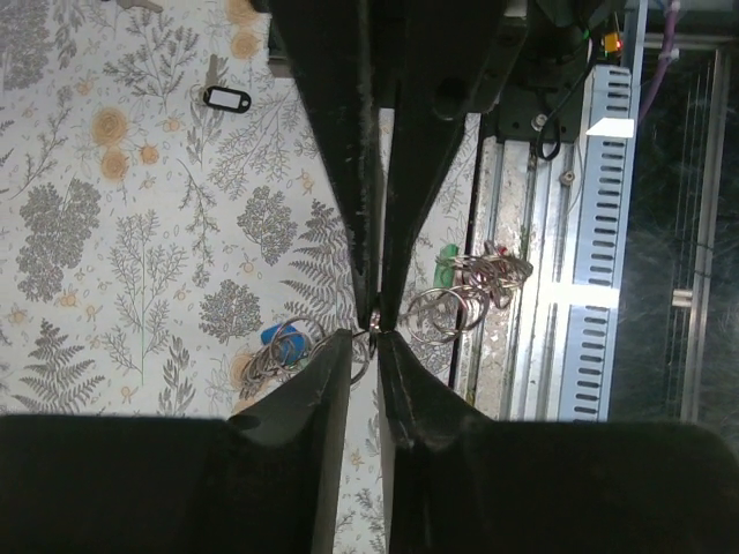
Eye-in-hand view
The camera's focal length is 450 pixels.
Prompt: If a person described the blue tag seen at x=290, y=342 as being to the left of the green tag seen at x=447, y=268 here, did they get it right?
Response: yes

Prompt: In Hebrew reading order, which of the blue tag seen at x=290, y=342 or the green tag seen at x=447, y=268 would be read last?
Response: the blue tag

